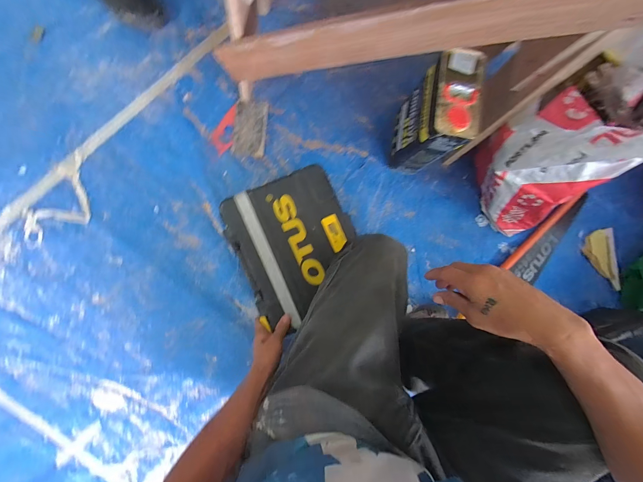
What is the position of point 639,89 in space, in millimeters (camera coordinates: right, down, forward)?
(672, -319, 587)

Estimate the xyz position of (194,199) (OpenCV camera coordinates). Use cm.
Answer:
(-30.6, -10.1, 67.1)

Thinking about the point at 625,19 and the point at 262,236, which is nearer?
the point at 625,19

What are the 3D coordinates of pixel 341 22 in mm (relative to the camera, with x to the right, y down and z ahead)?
(31, -342, 435)

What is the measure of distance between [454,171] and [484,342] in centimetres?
49.0

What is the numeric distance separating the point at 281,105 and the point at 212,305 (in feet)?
1.714

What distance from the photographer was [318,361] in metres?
0.421

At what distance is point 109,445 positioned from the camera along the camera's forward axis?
629mm

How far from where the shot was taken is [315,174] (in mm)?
617

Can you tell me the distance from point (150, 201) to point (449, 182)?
76.1cm

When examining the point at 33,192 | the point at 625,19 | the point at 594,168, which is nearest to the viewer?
the point at 625,19

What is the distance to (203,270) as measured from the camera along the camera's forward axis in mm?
668

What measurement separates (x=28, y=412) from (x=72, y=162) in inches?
21.92

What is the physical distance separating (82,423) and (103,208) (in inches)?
19.02

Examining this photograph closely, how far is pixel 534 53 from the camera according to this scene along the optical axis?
19.92 inches

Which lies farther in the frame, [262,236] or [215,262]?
[215,262]

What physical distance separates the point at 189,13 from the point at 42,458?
107.4 cm

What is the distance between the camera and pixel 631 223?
0.806 meters

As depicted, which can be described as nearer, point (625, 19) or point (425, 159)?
point (625, 19)

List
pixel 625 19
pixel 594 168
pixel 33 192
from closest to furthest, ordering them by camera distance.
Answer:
pixel 625 19 < pixel 594 168 < pixel 33 192

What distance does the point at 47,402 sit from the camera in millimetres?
609

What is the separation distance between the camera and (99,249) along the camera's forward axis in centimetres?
63.7

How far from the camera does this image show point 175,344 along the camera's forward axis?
2.124 feet
